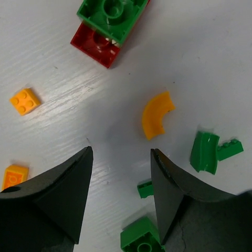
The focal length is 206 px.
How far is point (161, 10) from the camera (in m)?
0.161
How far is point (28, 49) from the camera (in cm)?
16.2
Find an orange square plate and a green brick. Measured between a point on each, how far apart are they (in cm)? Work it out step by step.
Orange square plate: pixel (25, 101), depth ≈ 16.2 cm
Green brick: pixel (143, 239), depth ≈ 18.4 cm
Difference across the image ≈ 15.4 cm
Depth difference = 18.4 - 16.2 = 2.2 cm
Total distance = √(difference across the image² + depth difference²) = √(15.4² + 2.2²) = 15.6 cm
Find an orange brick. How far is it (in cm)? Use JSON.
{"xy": [14, 176], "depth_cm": 17.5}
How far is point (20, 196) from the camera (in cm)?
6.0
